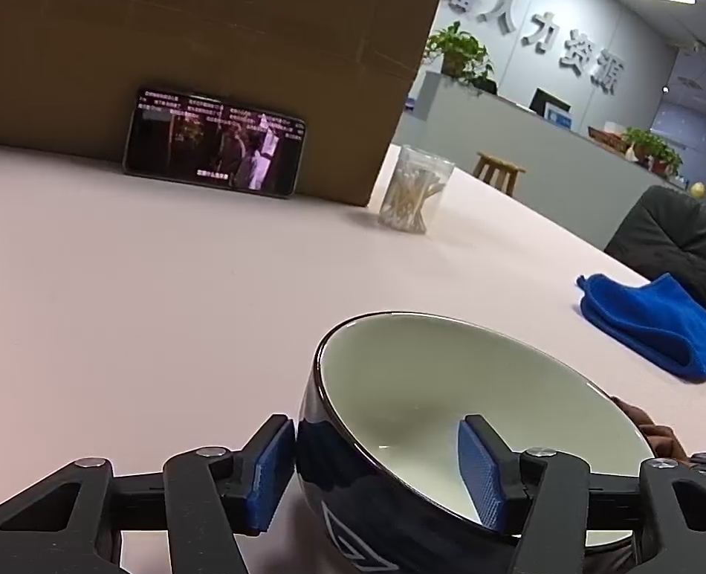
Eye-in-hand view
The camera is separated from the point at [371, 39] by 50.8 cm.
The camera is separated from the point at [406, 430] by 18.3 cm.
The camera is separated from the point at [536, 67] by 485.0 cm.
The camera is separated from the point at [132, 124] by 43.4 cm.
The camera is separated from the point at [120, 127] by 45.2 cm.
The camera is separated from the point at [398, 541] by 10.9 cm.
